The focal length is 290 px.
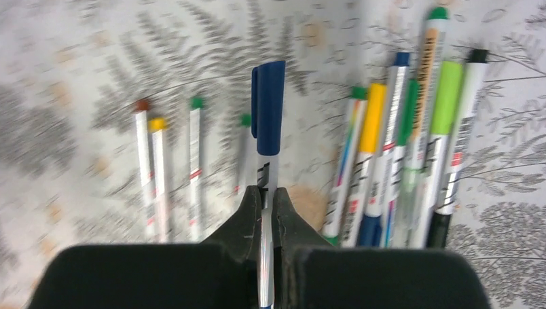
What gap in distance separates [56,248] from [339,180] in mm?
238

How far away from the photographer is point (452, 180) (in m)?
0.181

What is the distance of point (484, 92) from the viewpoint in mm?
176

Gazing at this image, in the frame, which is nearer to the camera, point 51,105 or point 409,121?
point 409,121

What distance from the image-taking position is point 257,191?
129mm

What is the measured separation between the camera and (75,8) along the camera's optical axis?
0.193 m

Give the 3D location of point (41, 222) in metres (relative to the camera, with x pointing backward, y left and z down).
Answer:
(-0.236, 0.190, 0.056)

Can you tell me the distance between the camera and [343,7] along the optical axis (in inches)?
6.88

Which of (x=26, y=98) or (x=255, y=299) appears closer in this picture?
(x=255, y=299)

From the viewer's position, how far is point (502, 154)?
0.183 meters

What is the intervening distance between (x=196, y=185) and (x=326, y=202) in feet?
0.298

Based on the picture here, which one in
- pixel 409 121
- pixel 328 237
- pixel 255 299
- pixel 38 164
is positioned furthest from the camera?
pixel 38 164

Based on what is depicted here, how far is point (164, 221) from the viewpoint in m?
0.213

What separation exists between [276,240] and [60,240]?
241 mm

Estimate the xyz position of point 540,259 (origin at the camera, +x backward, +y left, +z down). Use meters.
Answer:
(-0.196, -0.179, 0.070)

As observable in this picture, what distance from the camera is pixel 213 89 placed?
0.195m

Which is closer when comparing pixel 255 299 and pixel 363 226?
pixel 255 299

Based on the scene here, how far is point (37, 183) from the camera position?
0.748 feet

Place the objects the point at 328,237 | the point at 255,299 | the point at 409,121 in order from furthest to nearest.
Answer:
the point at 328,237
the point at 409,121
the point at 255,299

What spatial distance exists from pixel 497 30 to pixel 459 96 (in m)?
0.042

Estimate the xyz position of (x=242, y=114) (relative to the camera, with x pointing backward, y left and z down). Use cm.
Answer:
(-19.6, 2.1, -2.7)

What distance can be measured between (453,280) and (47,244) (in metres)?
0.301

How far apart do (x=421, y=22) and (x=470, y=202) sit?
119 mm
